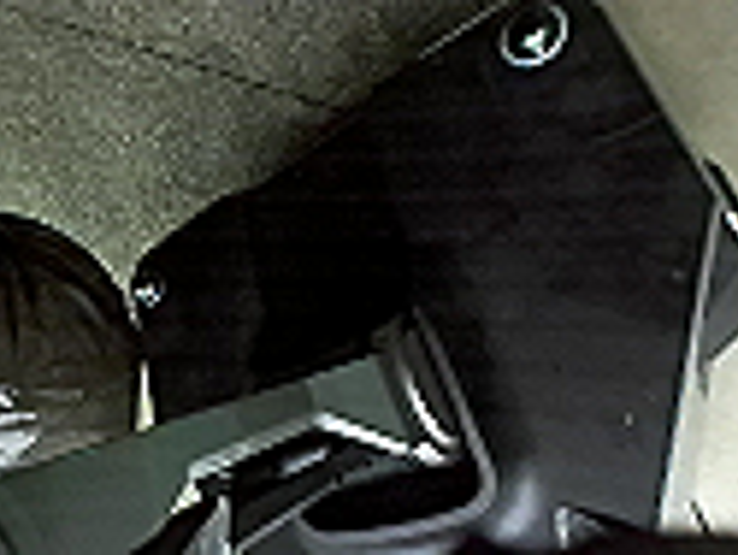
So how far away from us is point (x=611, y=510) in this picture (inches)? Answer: Roughly 16.4 inches
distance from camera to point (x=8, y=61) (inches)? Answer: Roughly 53.4 inches
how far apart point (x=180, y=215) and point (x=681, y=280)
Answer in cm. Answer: Roughly 88.7 centimetres
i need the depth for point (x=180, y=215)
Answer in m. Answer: Roughly 1.043 metres
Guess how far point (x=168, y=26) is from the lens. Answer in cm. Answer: Roughly 106.1 centimetres
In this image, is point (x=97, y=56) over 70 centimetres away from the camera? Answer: Yes
